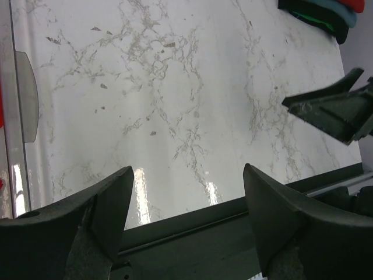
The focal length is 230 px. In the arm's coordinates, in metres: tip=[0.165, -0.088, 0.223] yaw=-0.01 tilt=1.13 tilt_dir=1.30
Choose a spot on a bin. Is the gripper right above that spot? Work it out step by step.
Bin: pixel (24, 169)
Going straight down, the gripper lands at: (117, 177)
Gap right in the image ≈ -0.115 m
Gap up in the image ≈ 0.008 m
Image right, in the arm's axes = (cos(yaw), sin(yaw)) = (cos(-0.01), sin(-0.01)) = (1.000, -0.010)
Image up, in the arm's axes = (-sin(yaw), cos(yaw)) = (0.010, 1.000)
Move = gap right × image right + gap up × image up = -0.115 × (1.000, -0.010) + 0.008 × (0.010, 1.000) = (-0.115, 0.009) m
New position = tip + move = (0.165, -0.088) + (-0.115, 0.009) = (0.050, -0.079) m
Distance to move = √((-0.115)² + 0.009²) = 0.115 m
Lined up (within 0.02 m)? 0.115 ≥ 0.02, so no
